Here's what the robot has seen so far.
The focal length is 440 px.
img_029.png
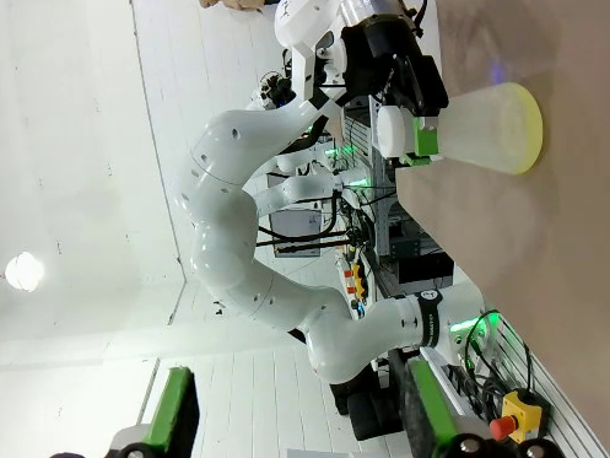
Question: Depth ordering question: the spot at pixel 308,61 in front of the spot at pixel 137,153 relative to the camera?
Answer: Yes.

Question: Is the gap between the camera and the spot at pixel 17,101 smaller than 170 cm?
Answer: No.

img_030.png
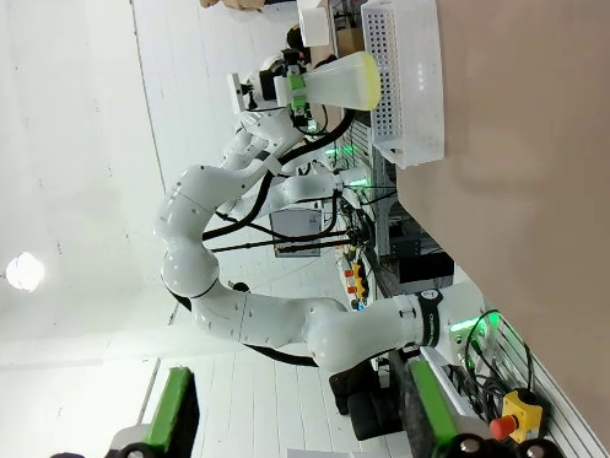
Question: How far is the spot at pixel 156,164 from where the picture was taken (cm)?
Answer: 407

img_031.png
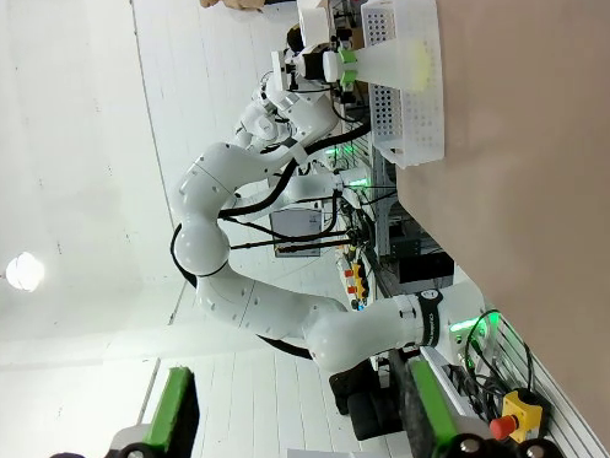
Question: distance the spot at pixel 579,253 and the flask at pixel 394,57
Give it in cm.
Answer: 43

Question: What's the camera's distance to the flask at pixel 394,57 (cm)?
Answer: 67

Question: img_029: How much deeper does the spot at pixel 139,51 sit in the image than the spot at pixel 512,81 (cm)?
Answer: 321

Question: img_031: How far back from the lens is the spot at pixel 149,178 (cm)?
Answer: 409

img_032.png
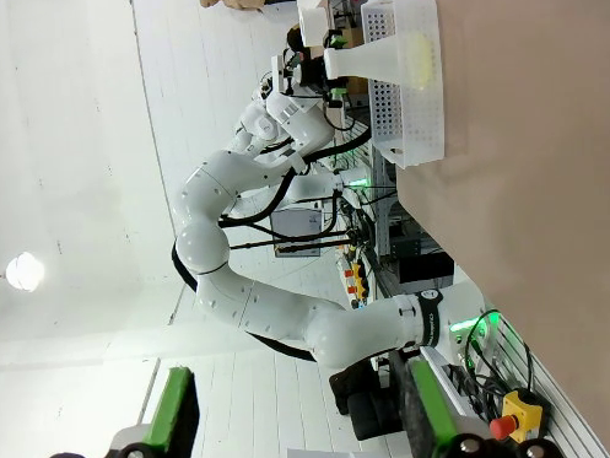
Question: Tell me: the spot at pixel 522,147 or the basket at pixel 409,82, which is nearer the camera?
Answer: spot at pixel 522,147

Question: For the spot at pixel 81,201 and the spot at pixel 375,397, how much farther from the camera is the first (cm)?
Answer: 124

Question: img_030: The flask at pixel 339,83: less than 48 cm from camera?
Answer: No.

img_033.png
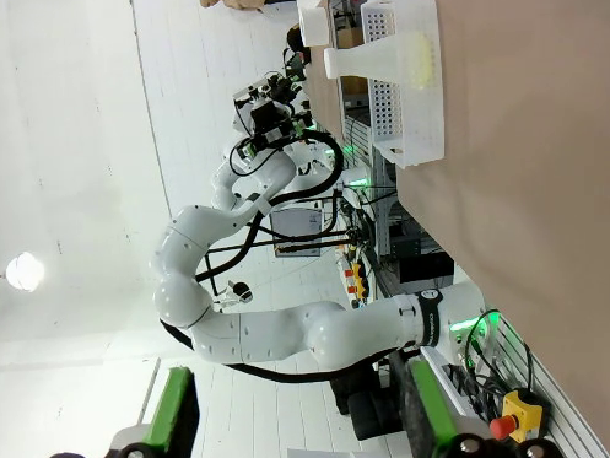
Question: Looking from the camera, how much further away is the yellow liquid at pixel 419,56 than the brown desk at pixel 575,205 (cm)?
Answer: 26

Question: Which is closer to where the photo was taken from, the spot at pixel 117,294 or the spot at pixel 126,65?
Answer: spot at pixel 126,65

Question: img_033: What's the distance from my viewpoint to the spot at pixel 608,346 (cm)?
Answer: 34

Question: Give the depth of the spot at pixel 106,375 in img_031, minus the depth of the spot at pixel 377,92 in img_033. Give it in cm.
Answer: 224

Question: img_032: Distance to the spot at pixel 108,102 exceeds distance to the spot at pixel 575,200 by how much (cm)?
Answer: 338

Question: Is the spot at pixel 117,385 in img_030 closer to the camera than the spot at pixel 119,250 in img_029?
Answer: Yes.

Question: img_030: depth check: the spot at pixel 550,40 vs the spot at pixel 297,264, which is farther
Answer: spot at pixel 297,264

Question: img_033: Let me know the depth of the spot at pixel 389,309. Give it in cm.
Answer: 90

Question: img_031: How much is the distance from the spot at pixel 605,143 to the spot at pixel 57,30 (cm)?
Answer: 438

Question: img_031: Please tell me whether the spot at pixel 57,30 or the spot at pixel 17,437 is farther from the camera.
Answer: spot at pixel 57,30

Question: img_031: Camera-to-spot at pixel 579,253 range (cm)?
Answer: 38

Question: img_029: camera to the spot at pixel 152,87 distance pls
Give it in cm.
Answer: 382

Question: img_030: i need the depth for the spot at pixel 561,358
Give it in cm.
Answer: 42

